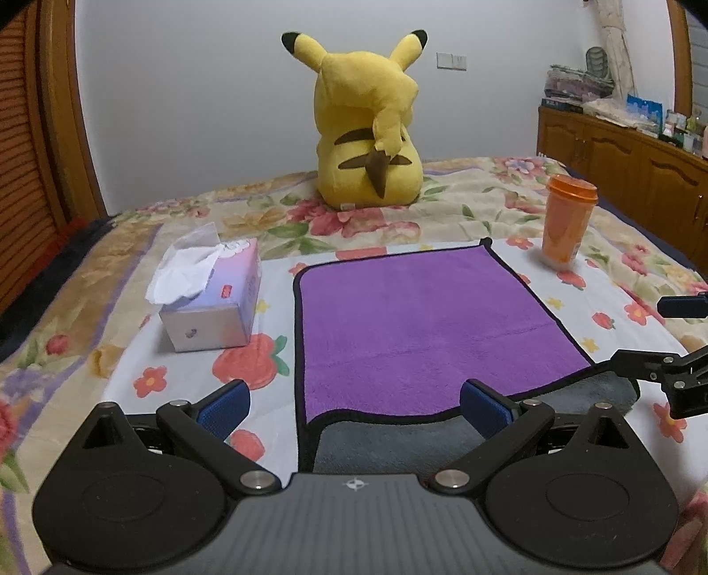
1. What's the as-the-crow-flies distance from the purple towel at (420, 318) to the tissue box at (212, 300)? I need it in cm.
22.2 centimeters.
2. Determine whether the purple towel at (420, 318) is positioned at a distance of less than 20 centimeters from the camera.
No.
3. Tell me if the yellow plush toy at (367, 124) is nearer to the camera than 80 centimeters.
Yes.
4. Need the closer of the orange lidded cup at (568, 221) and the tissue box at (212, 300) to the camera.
The tissue box.
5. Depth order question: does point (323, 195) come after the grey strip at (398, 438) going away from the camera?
Yes.
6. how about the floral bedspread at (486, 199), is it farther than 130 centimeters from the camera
No.
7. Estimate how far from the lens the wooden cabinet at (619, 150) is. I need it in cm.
103.9 centimeters.
